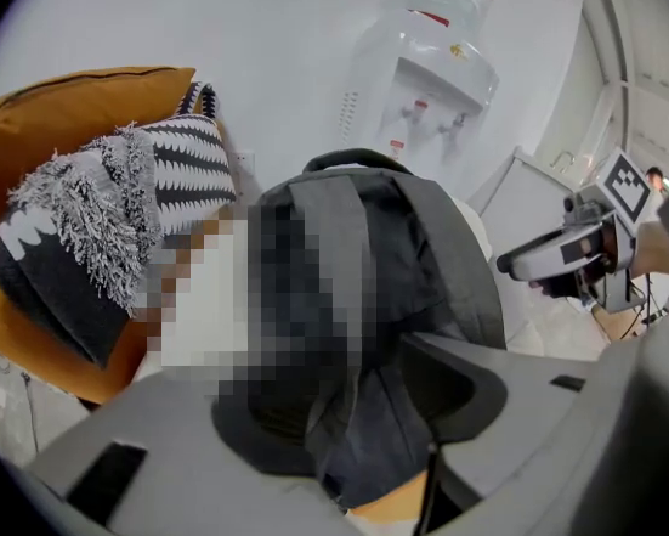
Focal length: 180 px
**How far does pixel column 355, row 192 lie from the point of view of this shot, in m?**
about 0.171 m

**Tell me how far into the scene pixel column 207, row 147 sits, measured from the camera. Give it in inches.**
about 11.7 in

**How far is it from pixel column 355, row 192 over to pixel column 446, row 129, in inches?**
about 13.3 in

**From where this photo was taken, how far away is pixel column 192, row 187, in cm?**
about 26.5 cm

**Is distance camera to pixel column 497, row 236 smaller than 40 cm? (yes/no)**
no

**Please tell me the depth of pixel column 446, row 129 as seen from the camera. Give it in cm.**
about 28.9 cm

